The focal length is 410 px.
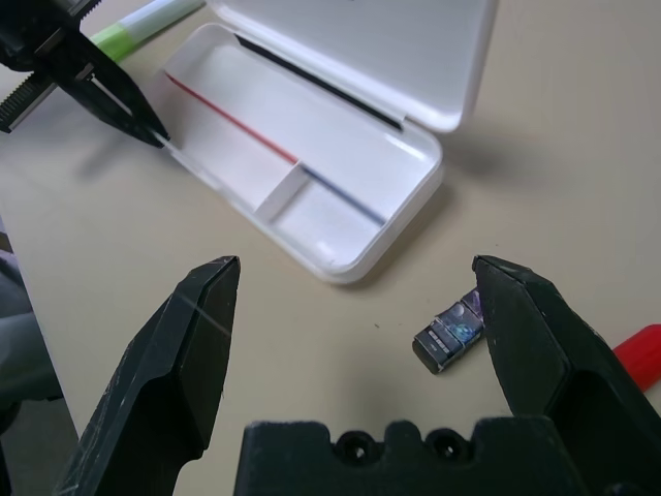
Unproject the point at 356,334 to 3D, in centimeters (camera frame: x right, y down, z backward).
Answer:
(1.5, 4.1, -19.4)

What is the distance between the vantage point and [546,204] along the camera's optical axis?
20.5 cm

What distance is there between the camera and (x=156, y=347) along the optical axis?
0.259 ft

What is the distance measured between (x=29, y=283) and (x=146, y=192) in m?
0.090

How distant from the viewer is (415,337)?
0.592ft

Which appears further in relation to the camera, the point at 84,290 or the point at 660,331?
the point at 84,290

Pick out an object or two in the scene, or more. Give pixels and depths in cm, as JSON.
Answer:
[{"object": "red marker", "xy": [639, 352], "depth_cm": 16.1}, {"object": "light green-and-white bar", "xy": [145, 23], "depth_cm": 36.0}]

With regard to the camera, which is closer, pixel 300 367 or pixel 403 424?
pixel 403 424

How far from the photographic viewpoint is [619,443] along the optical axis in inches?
2.68

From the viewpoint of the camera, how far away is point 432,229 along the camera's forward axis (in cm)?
21.4

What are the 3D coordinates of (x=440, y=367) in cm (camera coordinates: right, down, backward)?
(5.0, 5.1, -17.4)

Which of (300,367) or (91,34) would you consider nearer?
(300,367)

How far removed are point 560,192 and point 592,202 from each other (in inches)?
0.59

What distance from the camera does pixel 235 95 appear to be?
292 millimetres

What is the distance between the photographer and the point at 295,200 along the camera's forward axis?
0.235 metres

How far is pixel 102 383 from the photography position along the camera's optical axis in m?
0.207

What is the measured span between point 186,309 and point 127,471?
0.033 meters

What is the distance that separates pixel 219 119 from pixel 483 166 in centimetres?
17.9
